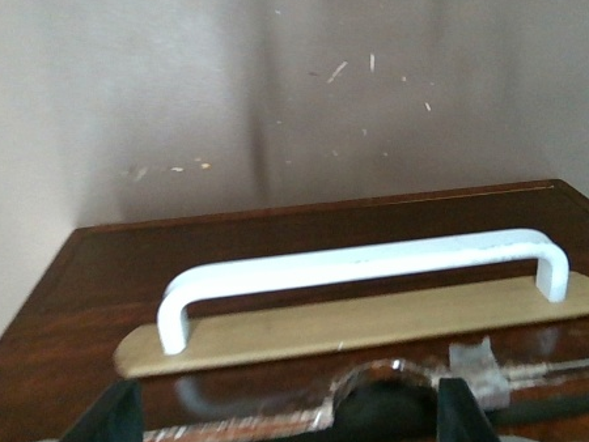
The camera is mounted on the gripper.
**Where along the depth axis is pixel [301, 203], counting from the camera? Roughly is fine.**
35 centimeters

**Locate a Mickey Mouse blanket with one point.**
not found

